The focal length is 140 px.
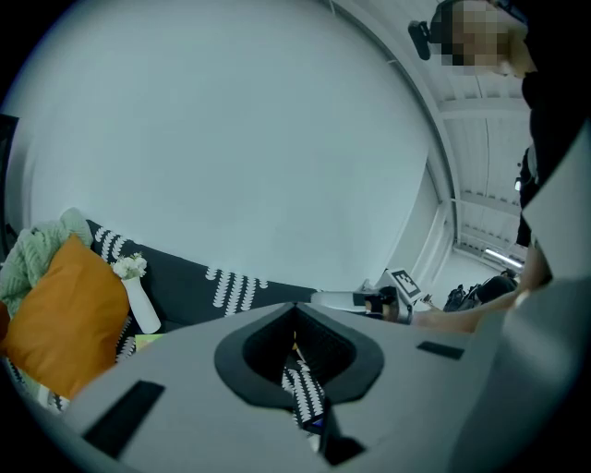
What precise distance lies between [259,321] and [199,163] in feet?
2.147

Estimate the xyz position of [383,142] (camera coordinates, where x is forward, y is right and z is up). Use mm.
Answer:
(813, 651, 688)

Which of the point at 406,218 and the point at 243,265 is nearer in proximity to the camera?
the point at 243,265

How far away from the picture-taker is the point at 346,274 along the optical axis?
102.7cm

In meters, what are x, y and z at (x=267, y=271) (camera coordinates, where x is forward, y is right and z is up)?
(0.743, -0.154, -0.194)

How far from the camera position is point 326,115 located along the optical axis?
0.611m

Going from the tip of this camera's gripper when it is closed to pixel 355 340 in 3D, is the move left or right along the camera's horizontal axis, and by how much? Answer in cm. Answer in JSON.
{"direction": "right", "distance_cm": 2.1}

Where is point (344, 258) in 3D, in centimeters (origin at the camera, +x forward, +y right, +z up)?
(96.0, 35.5, -16.0)

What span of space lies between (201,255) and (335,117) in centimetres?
101.6

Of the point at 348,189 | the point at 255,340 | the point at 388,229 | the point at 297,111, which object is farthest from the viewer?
the point at 388,229

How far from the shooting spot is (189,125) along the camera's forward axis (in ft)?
1.334

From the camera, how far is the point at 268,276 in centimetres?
75.5

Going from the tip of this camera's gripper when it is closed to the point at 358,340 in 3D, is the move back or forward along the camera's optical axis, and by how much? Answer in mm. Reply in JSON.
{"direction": "back", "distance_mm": 54}

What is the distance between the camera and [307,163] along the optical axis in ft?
2.158

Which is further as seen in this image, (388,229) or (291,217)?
(388,229)

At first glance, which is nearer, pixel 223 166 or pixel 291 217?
pixel 223 166

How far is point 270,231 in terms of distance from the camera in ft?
2.253

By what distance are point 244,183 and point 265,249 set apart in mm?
339

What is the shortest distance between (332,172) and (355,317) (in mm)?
784

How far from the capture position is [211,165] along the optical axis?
501 mm

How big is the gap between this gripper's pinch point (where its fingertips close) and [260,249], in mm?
613

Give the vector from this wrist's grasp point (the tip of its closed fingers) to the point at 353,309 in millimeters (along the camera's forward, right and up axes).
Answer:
(52, 67, -42)

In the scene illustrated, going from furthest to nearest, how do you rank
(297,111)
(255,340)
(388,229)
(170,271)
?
1. (388,229)
2. (297,111)
3. (170,271)
4. (255,340)

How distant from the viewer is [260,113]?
0.502 m

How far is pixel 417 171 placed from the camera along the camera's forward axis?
42.91 inches

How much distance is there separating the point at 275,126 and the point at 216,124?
0.866ft

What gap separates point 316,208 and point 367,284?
2.979 ft
